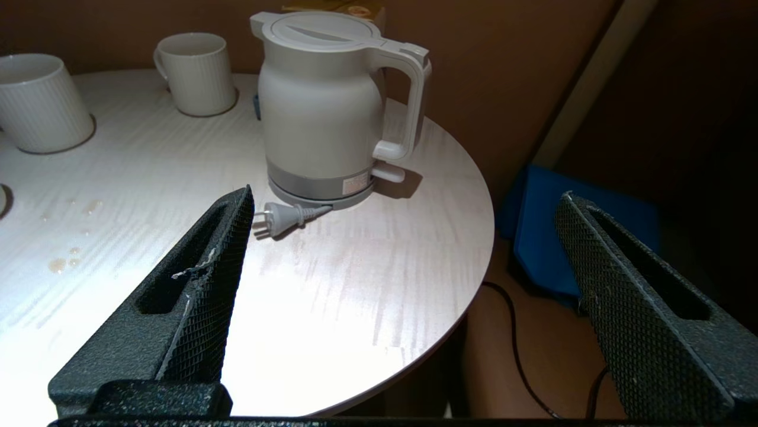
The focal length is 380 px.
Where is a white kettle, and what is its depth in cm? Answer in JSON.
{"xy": [327, 49], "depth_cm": 33.1}
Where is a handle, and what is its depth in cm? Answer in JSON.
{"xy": [156, 60], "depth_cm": 55.6}
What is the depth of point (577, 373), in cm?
64.0
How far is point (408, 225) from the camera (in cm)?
43.1
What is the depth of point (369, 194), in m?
0.47
